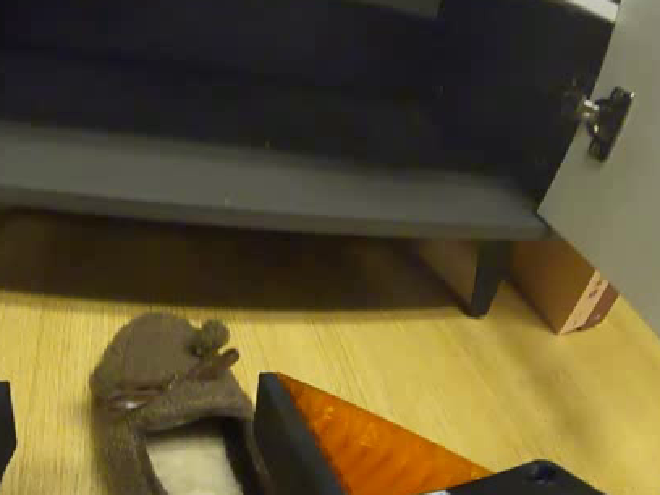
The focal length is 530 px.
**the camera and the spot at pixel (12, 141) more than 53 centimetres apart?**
nope

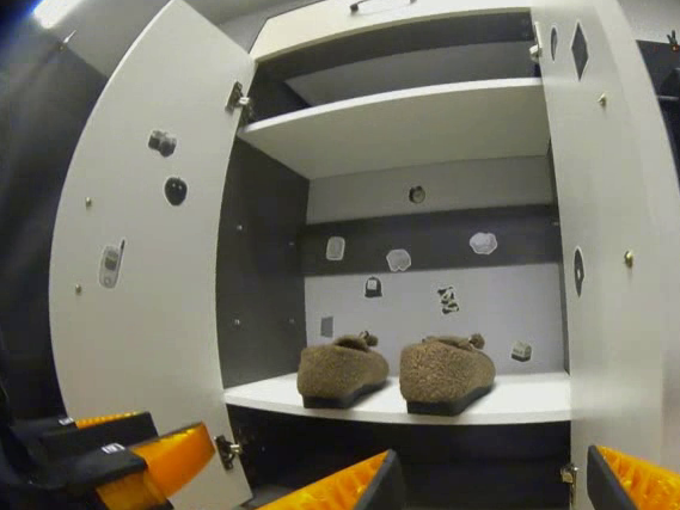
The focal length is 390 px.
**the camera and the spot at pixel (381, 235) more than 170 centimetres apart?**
nope

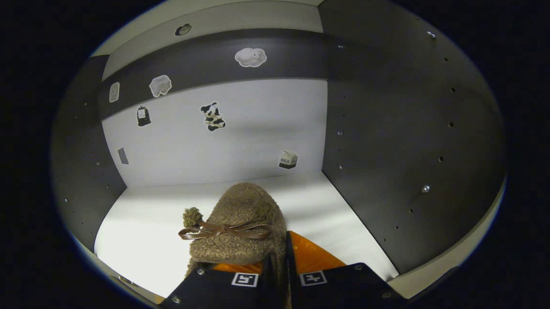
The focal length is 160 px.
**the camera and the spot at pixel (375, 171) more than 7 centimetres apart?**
yep

